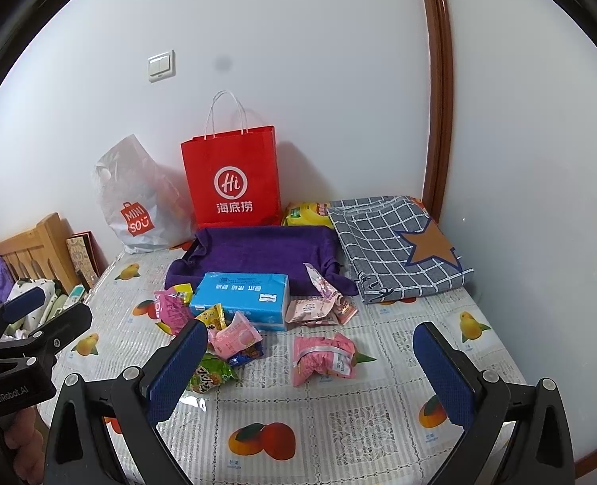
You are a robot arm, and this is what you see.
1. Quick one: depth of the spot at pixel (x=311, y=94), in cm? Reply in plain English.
Roughly 57.3 centimeters.
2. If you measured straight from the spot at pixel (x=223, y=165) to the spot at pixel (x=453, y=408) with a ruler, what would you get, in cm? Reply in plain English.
approx 59.1 centimeters
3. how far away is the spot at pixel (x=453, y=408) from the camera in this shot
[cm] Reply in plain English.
5.8 centimeters.
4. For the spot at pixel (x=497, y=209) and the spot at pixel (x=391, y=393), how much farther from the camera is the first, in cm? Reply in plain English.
The spot at pixel (x=497, y=209) sits 16.0 centimeters further back.
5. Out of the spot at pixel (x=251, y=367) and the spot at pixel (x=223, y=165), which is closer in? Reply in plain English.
That's the spot at pixel (x=251, y=367).
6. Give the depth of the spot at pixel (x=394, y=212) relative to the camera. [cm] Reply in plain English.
I'd estimate 61.0 centimeters.
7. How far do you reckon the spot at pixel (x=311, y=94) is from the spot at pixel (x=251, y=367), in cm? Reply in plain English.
Approximately 64.3 centimeters.
